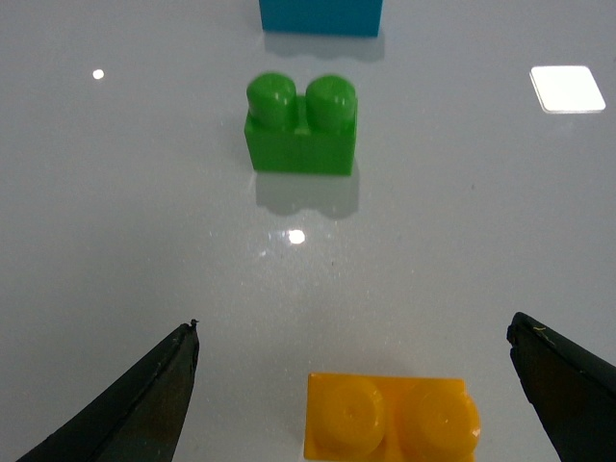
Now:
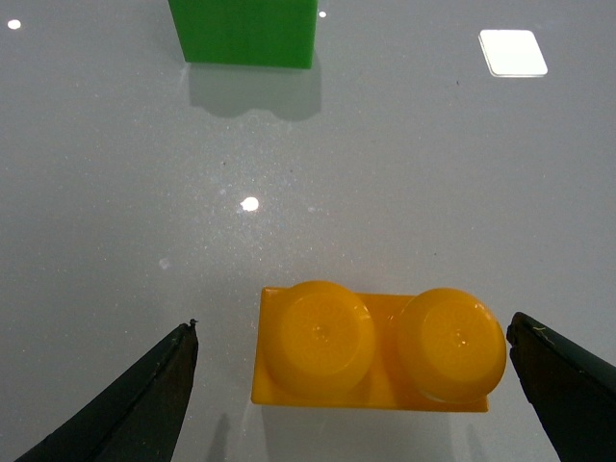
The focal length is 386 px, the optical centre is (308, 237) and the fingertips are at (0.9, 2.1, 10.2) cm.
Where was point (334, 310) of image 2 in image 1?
[358, 397]
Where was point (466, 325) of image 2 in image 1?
[448, 408]
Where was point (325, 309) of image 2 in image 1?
[352, 397]
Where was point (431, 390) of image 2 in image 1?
[425, 453]
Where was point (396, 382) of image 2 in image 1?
[403, 444]
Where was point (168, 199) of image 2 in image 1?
[229, 284]
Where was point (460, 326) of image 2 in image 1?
[444, 409]
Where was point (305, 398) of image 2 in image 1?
[338, 457]
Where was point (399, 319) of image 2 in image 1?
[406, 398]
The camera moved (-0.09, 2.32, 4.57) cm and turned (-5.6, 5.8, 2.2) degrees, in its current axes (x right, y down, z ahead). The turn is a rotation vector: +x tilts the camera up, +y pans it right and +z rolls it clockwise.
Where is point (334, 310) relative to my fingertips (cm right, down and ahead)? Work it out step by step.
In image 1: (358, 397)
Lens distortion: small
With the camera's turn undone = (358, 397) rotated by (5.6, -5.8, -2.2) degrees = (323, 352)
Parallax in y = 352 − 310 = 42 px
Pixels from centre = 352 − 237 = 115 px
Depth = (focal length × move down − pixels from centre × move ahead) / parallax = (386 × 2.32 − 115 × 4.57) / 42 = (895.52 − 525.55) / 42 = 369.97 / 42 = 8.8 cm
Right of the camera = (x − centre x) × depth / focal length = (334 − 308) × 8.8 / 386 = 0.6 cm
Down from the camera = (y − centre y) × depth / focal length = (310 − 237) × 8.8 / 386 = 1.7 cm
From the fingertips = (right, down, depth) − fingertips = (0.6, 1.7, 8.8) − (0.9, 2.1, 10.2) = (-0.3, -0.4, -1.4) cm
Between the fingers? maybe
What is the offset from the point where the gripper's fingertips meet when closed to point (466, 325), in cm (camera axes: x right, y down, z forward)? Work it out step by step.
In image 1: (448, 408)
Lens distortion: small
With the camera's turn undone = (448, 408) rotated by (5.6, -5.8, -2.2) degrees = (406, 356)
Parallax in x = 406 − 466 = -60 px
Pixels from centre = 406 − 308 = 98 px
Depth = (focal length × move right − pixels from centre × move ahead) / parallax = (386 × (-0.09) − 98 × 4.57) / (-60) = (-34.74 − 447.86) / (-60) = -482.6 / (-60) = 8.0 cm
Right of the camera = (x − centre x) × depth / focal length = (466 − 308) × 8.0 / 386 = 3.3 cm
Down from the camera = (y − centre y) × depth / focal length = (325 − 237) × 8.0 / 386 = 1.8 cm
From the fingertips = (right, down, depth) − fingertips = (3.3, 1.8, 8.0) − (0.9, 2.1, 10.2) = (2.4, -0.3, -2.2) cm
Between the fingers? maybe
